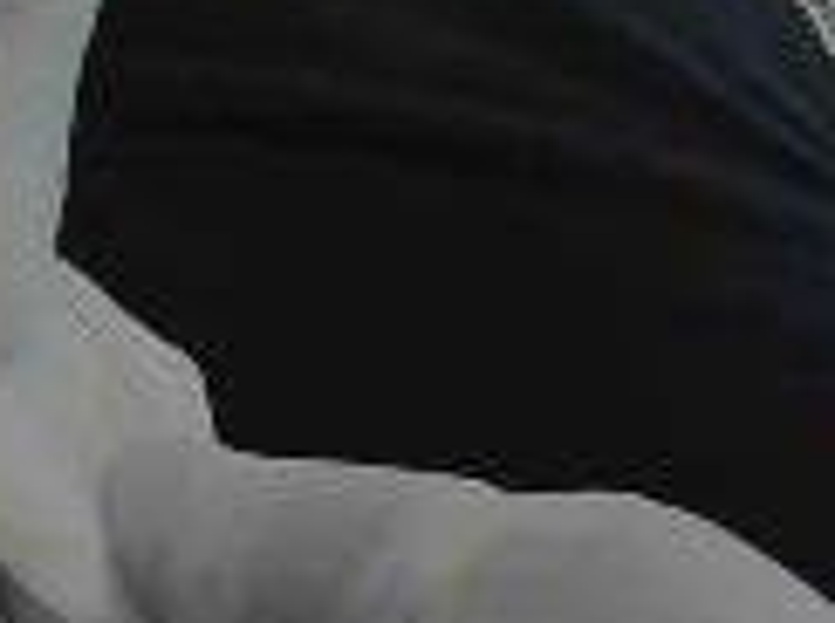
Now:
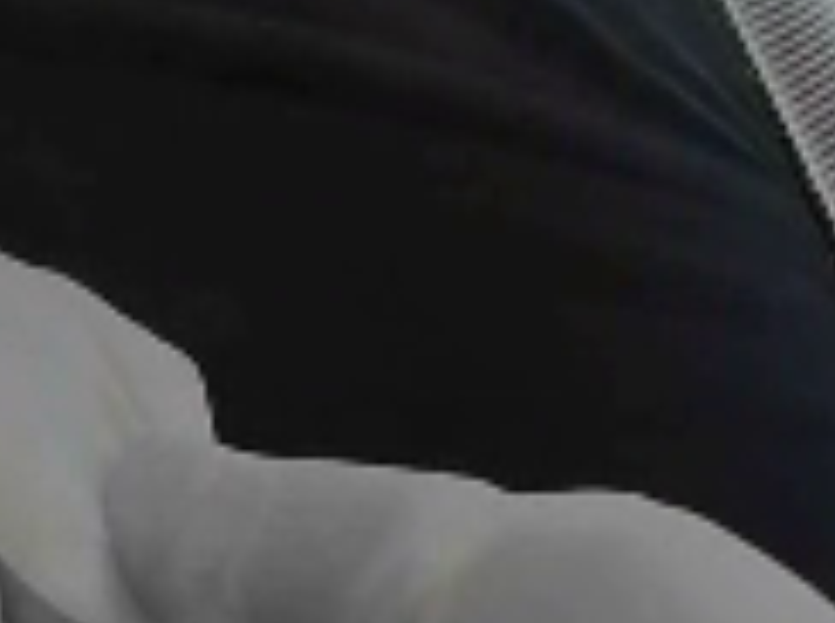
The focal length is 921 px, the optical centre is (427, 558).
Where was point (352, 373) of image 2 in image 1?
[481, 433]
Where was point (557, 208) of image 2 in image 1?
[672, 260]
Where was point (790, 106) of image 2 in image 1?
out of view
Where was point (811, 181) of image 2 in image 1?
out of view
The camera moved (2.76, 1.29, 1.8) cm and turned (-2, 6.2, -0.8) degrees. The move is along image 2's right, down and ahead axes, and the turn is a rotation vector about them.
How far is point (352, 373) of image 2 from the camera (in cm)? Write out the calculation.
Same point in image 1: (481, 433)
Lens distortion: too large to triangulate
Estimated depth ~ 82.5 cm
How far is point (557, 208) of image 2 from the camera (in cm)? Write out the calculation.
Same point in image 1: (672, 260)
Lens distortion: too large to triangulate
Estimated depth ~ 108.2 cm
